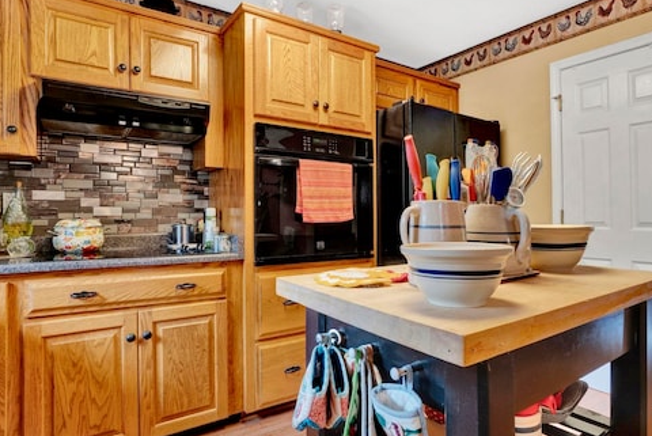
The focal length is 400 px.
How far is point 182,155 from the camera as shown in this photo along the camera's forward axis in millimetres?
2580

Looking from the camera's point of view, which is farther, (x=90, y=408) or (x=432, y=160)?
(x=90, y=408)

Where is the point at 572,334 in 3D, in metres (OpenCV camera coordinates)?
(0.49, 0.23, 0.75)

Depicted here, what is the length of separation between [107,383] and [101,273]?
475 mm

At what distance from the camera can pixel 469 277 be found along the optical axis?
62cm

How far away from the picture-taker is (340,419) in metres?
0.84

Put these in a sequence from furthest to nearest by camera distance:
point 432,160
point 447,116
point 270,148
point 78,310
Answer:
point 447,116 → point 270,148 → point 78,310 → point 432,160

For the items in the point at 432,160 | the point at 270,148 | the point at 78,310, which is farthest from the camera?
the point at 270,148

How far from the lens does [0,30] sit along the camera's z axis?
192cm

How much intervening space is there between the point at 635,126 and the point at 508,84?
0.97 metres

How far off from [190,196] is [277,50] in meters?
1.05

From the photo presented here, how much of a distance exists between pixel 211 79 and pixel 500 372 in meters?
2.23

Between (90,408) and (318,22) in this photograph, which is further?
(318,22)

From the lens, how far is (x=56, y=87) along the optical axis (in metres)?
1.97

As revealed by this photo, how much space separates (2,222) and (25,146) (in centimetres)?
43

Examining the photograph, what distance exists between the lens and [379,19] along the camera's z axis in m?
2.66

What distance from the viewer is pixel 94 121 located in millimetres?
2093

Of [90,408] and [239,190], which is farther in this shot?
[239,190]

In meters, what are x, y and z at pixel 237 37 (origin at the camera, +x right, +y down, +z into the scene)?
(-0.47, -0.98, 2.18)

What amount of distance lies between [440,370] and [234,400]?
1.77 metres

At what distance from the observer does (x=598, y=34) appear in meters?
2.29

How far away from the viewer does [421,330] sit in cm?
58

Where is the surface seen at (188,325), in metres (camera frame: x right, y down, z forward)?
(-0.65, 0.52, 2.03)
